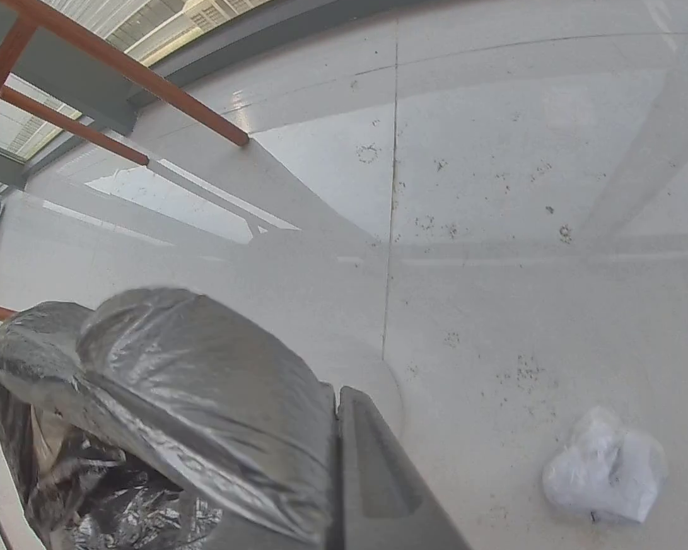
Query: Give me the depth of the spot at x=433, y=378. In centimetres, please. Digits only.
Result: 34.6
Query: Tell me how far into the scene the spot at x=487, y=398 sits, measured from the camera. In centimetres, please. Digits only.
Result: 31.8
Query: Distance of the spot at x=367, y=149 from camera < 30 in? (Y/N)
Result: Y.
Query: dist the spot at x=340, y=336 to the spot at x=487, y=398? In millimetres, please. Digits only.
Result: 181
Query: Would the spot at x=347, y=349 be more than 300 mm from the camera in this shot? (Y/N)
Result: Y.
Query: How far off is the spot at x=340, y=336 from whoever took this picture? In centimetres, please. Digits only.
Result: 40.2
